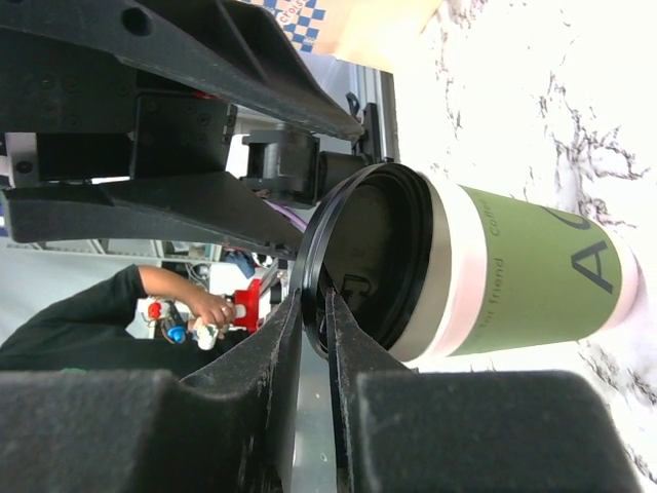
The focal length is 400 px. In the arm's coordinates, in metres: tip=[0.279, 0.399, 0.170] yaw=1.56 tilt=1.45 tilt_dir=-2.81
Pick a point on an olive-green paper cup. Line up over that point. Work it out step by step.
Olive-green paper cup: pixel (534, 272)
Going straight down, the gripper lands at: (403, 307)
Gap right in the picture ≈ 0.026 m
Gap up in the picture ≈ 0.011 m
Picture right, in the arm's axes = (cos(yaw), sin(yaw)) = (cos(1.56), sin(1.56)) = (0.011, 1.000)
Picture up, in the arm's axes = (-sin(yaw), cos(yaw)) = (-1.000, 0.011)
Move = gap right * picture right + gap up * picture up = 0.026 * (0.011, 1.000) + 0.011 * (-1.000, 0.011) = (-0.011, 0.026) m
Target = tip + move = (0.279, 0.399) + (-0.011, 0.026) = (0.268, 0.425) m
Distance to move = sqrt((-0.011)^2 + 0.026^2) = 0.028 m
Lined up to begin with (within 0.02 m)? 0.028 >= 0.02, so no
